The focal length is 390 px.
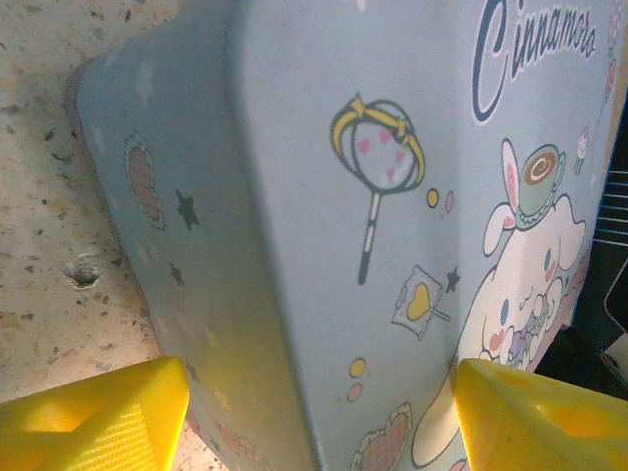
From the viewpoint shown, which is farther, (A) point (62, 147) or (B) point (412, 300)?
(A) point (62, 147)

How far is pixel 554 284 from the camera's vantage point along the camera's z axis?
138 millimetres

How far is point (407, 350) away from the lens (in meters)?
0.070

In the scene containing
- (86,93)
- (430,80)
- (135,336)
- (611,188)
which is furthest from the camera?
(611,188)

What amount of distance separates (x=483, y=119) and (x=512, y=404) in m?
0.052

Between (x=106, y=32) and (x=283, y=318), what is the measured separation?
8.7 centimetres

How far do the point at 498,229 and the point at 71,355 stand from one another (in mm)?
111

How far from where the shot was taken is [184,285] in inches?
2.92

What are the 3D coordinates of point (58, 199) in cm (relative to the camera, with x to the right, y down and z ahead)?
(-6.1, -0.9, 9.2)

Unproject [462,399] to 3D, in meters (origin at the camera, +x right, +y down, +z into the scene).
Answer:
(0.034, 0.038, 0.089)

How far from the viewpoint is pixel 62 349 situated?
98 millimetres

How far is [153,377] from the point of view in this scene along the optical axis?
78mm

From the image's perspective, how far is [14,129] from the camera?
84 millimetres

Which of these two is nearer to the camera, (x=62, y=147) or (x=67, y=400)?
(x=67, y=400)

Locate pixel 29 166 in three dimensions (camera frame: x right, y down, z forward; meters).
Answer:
(-0.064, -0.016, 0.087)

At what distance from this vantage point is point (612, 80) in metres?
0.133

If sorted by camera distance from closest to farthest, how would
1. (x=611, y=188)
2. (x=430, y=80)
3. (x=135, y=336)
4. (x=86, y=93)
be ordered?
(x=430, y=80) < (x=86, y=93) < (x=135, y=336) < (x=611, y=188)

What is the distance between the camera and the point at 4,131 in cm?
8.3

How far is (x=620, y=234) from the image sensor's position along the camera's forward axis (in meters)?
0.586

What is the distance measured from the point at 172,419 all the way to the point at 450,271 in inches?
2.68

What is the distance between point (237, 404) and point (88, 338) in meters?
0.052

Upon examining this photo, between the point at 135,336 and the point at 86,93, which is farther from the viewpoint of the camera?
the point at 135,336

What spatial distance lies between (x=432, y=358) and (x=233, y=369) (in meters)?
0.040
